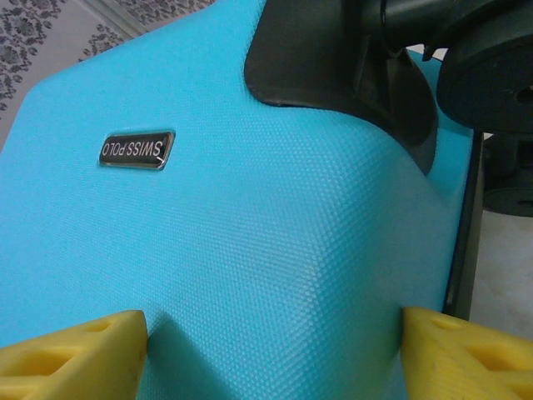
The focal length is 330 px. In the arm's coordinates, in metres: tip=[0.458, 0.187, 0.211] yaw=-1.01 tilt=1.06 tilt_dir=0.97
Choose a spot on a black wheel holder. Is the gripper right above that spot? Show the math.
Black wheel holder: at (333, 58)
Going straight down, the gripper lands at: (268, 327)
Offset right in the image ≈ 0.037 m
Offset up in the image ≈ 0.068 m
Image right, in the arm's axes = (cos(yaw), sin(yaw)) = (cos(-1.01), sin(-1.01)) = (0.532, -0.847)
Image up, in the arm's axes = (-sin(yaw), cos(yaw)) = (0.847, 0.532)
Move = offset right × image right + offset up × image up = 0.037 × (0.532, -0.847) + 0.068 × (0.847, 0.532) = (0.077, 0.005) m
Target = tip + move = (0.458, 0.187) + (0.077, 0.005) = (0.535, 0.192) m
Distance to move = √(0.077² + 0.005²) = 0.077 m
Lined up (within 0.02 m)? 0.077 ≥ 0.02, so no
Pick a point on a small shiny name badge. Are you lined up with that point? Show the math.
Small shiny name badge: at (136, 149)
Going straight down, the gripper lands at: (268, 327)
Offset right in the image ≈ -0.050 m
Offset up in the image ≈ 0.071 m
Image right, in the arm's axes = (cos(yaw), sin(yaw)) = (cos(-1.01), sin(-1.01)) = (0.532, -0.847)
Image up, in the arm's axes = (-sin(yaw), cos(yaw)) = (0.847, 0.532)
Move = offset right × image right + offset up × image up = -0.050 × (0.532, -0.847) + 0.071 × (0.847, 0.532) = (0.034, 0.080) m
Target = tip + move = (0.458, 0.187) + (0.034, 0.080) = (0.492, 0.267) m
Distance to move = √(0.034² + 0.080²) = 0.087 m
Lined up (within 0.02 m)? 0.087 ≥ 0.02, so no
